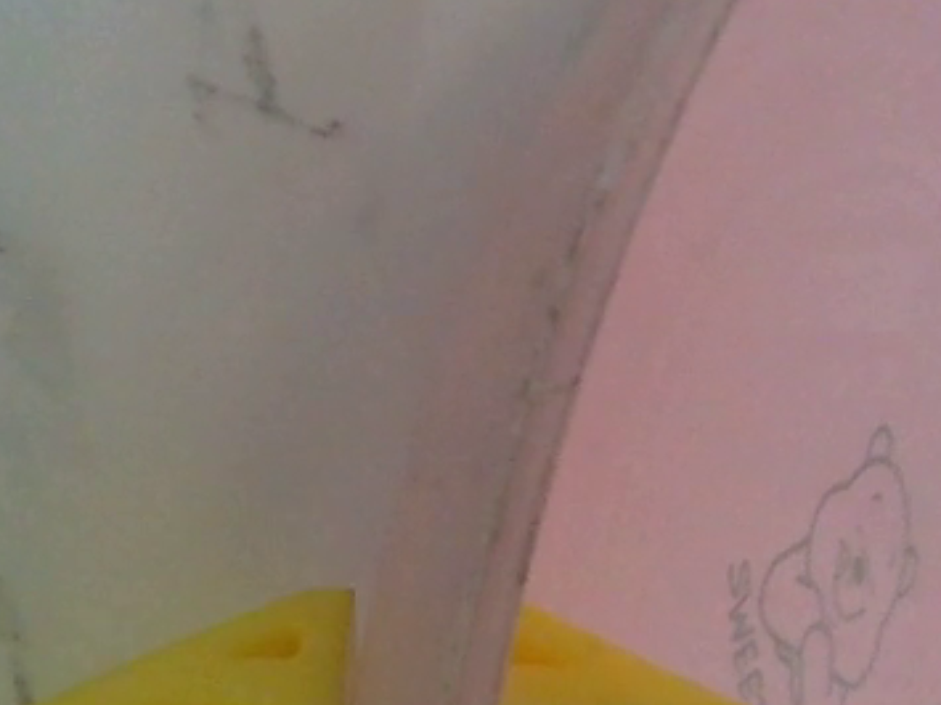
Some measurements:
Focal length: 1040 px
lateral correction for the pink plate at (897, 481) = right
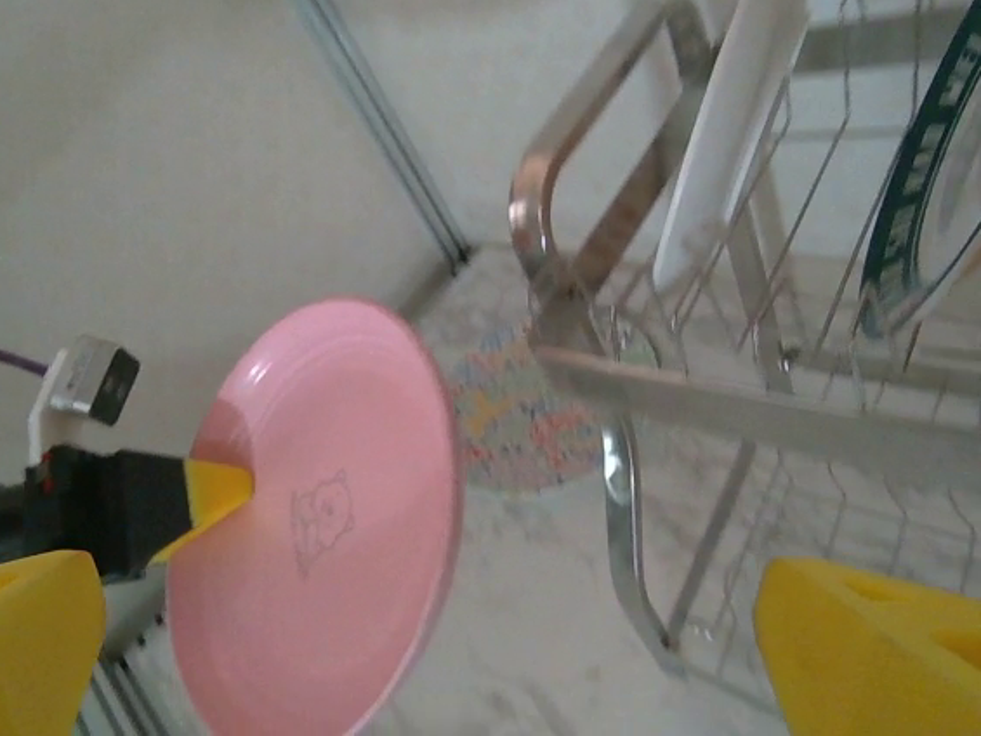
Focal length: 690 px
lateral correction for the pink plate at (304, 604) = left
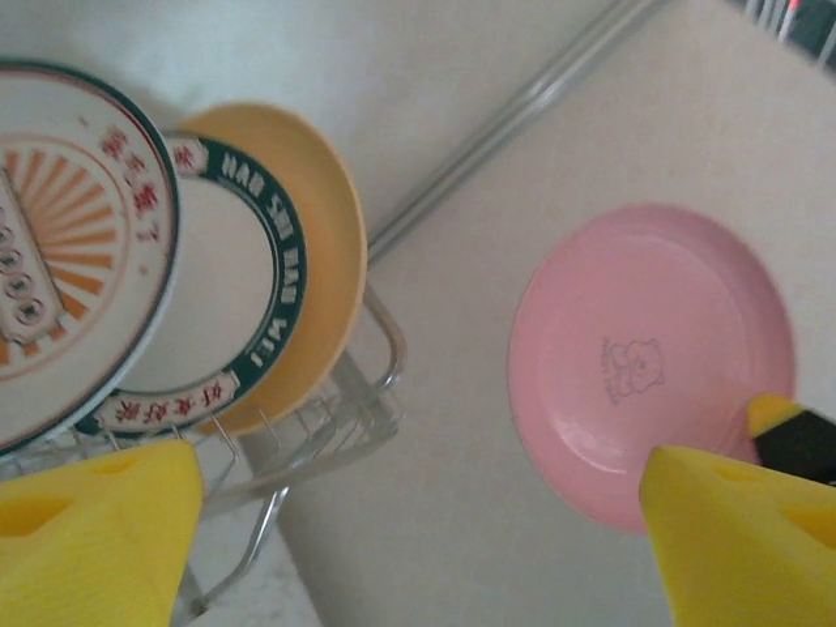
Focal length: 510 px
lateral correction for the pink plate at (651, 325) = right
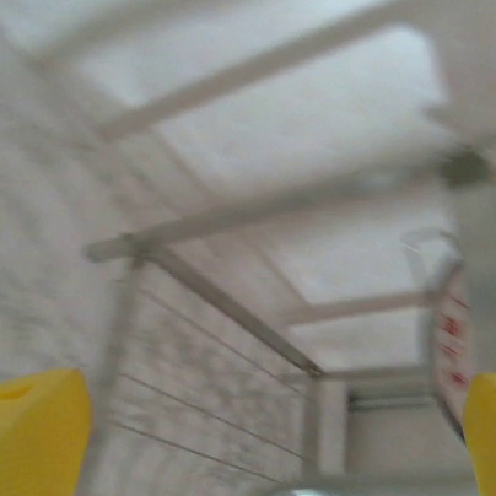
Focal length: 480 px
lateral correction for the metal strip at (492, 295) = right
